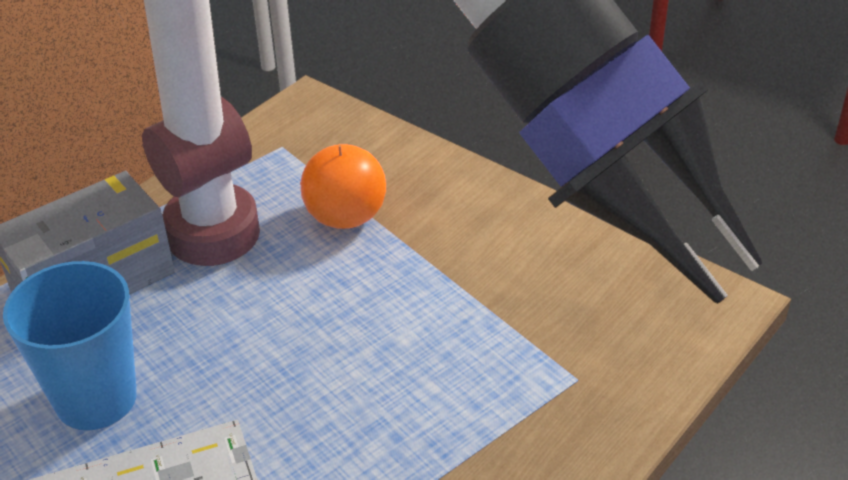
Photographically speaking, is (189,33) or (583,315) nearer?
(189,33)

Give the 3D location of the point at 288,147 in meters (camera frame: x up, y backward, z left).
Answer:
(0.091, -1.172, 0.133)

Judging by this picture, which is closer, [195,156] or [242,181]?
[195,156]

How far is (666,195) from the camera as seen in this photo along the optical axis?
209.3 cm

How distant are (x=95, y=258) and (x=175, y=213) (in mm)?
95

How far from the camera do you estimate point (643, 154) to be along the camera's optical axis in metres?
2.18

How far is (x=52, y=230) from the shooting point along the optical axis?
3.179ft

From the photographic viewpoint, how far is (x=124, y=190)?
100.6 cm

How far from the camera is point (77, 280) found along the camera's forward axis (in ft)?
2.96

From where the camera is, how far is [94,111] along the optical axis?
1.39m

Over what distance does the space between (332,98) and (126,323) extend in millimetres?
439

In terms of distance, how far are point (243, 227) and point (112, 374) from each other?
0.20 metres

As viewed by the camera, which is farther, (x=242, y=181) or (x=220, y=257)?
(x=242, y=181)

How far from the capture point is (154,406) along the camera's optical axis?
92.5 cm

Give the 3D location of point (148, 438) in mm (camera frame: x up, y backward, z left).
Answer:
(-150, -902, 209)

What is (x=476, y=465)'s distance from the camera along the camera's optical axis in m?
0.88

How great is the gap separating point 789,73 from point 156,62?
173.0 cm
